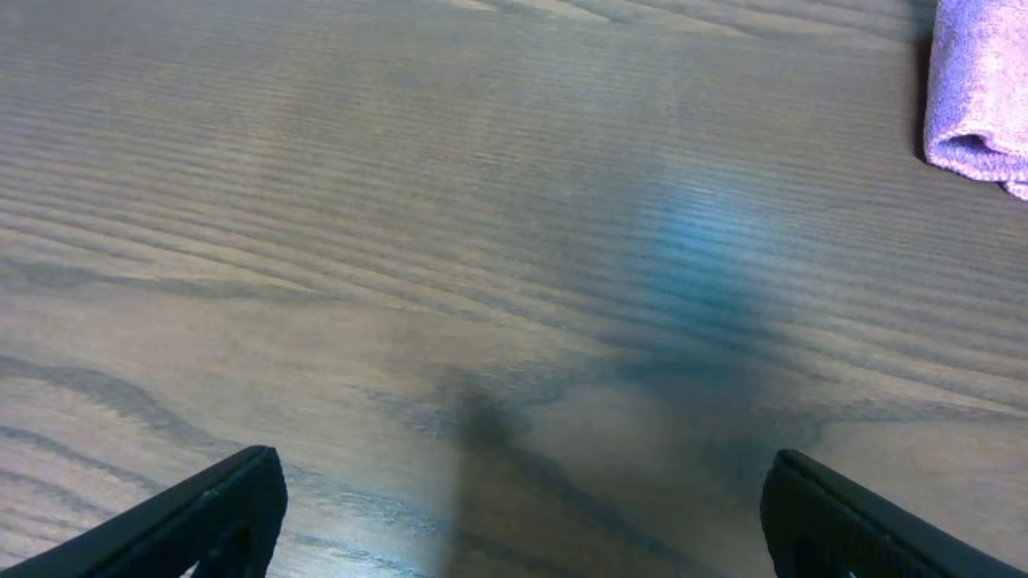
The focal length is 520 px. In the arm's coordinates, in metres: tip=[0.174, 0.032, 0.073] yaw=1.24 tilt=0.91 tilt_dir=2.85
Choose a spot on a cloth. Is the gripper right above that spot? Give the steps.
Cloth: at (980, 97)
Going straight down, the gripper lands at: (524, 505)
Error right in the picture ≈ 0.189 m
Error up in the picture ≈ 0.157 m
Picture right, in the arm's axes = (cos(yaw), sin(yaw)) = (cos(1.24), sin(1.24)) = (0.325, 0.946)
Picture up, in the arm's axes = (-sin(yaw), cos(yaw)) = (-0.946, 0.325)
Move = error right × picture right + error up × picture up = 0.189 × (0.325, 0.946) + 0.157 × (-0.946, 0.325) = (-0.087, 0.230) m
Target = tip + move = (0.174, 0.032) + (-0.087, 0.230) = (0.087, 0.262) m
Distance to move = √((-0.087)² + 0.230²) = 0.246 m
Lined up (within 0.02 m)? 0.246 ≥ 0.02, so no
